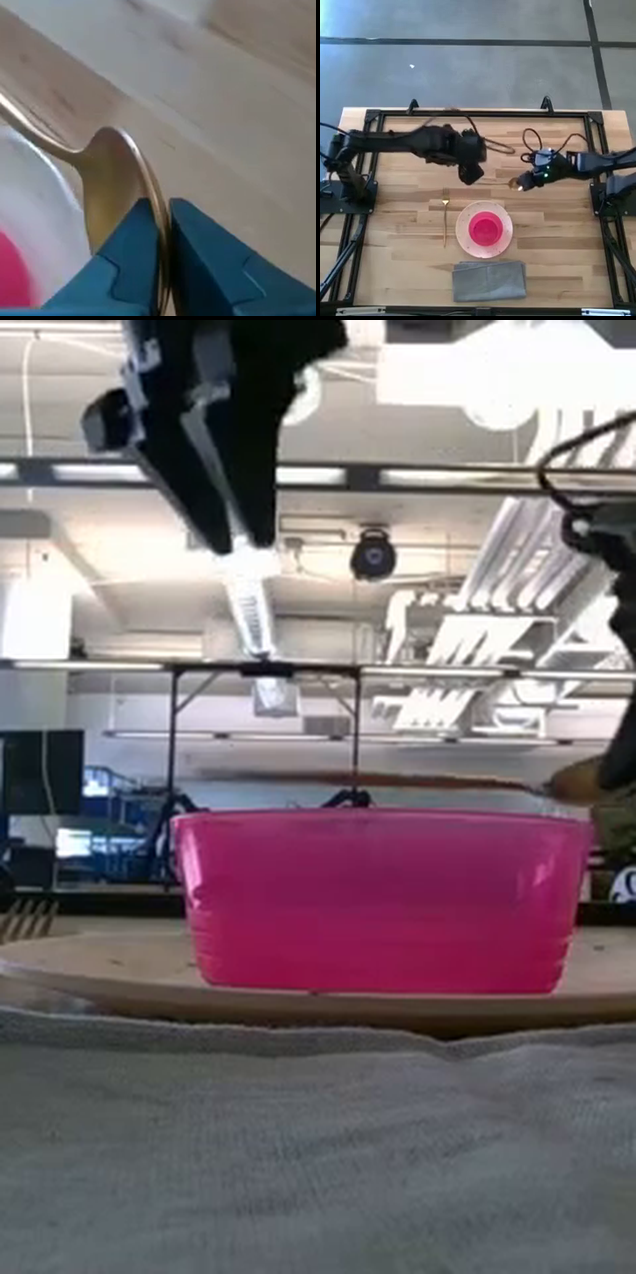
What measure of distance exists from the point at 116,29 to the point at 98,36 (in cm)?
1.3

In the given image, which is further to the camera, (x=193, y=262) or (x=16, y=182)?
(x=16, y=182)

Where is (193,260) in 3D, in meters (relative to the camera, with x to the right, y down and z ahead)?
(0.006, 0.018, 0.078)

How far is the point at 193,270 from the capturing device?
0.078 metres

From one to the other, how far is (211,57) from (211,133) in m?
0.033

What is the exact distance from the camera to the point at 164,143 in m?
0.202

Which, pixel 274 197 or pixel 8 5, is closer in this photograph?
pixel 274 197

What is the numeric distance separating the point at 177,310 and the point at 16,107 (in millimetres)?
204

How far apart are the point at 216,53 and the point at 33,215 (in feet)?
0.454

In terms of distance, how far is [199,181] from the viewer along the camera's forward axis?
191mm

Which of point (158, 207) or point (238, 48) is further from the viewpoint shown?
point (238, 48)

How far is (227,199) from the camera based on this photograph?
0.602 ft

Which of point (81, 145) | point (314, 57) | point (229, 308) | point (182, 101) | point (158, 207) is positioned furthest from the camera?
point (81, 145)

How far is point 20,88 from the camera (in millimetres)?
263

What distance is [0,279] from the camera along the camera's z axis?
0.228 m

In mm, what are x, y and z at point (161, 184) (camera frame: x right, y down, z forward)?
(1, 12, 203)

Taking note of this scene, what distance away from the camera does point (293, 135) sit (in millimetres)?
170

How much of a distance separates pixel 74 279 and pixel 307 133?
124 millimetres

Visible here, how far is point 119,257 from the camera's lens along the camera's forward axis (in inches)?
2.91

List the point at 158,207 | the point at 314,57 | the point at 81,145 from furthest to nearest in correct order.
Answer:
the point at 81,145, the point at 314,57, the point at 158,207

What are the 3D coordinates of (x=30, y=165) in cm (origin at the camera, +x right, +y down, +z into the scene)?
(-7.6, 0.4, 25.3)

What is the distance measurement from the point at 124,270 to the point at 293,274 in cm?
11.5

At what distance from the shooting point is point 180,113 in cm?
19.8
